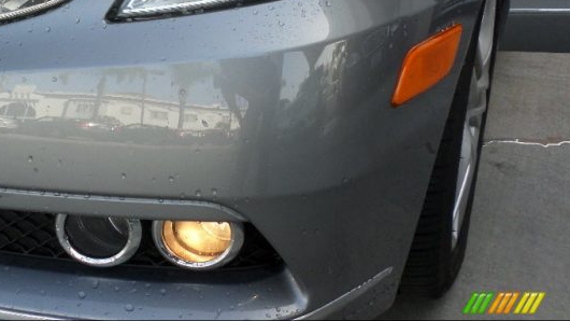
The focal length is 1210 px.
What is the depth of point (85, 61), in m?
1.360
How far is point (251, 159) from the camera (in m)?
1.339
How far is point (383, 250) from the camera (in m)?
1.465
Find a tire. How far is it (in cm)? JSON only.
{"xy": [456, 161], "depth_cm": 162.4}
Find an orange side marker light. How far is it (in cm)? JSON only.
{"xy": [427, 65], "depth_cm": 144.9}
